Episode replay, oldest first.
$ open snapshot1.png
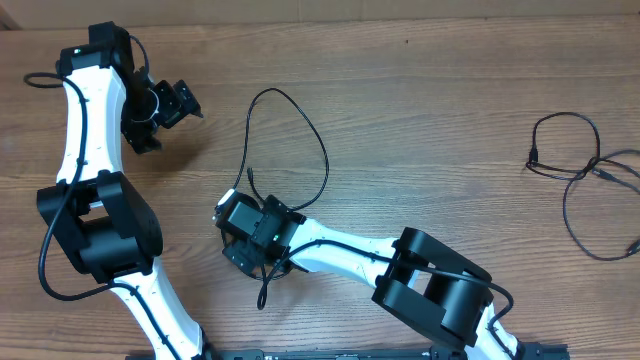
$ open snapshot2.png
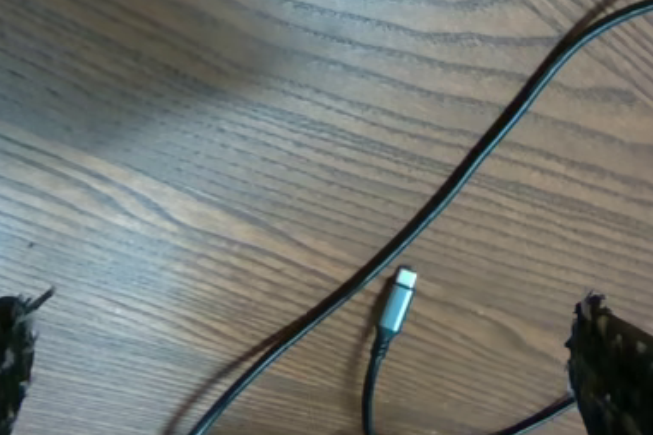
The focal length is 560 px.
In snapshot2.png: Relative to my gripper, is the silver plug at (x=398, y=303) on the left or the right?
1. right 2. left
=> 1. right
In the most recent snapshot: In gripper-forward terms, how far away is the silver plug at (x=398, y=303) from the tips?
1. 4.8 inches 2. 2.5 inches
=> 1. 4.8 inches
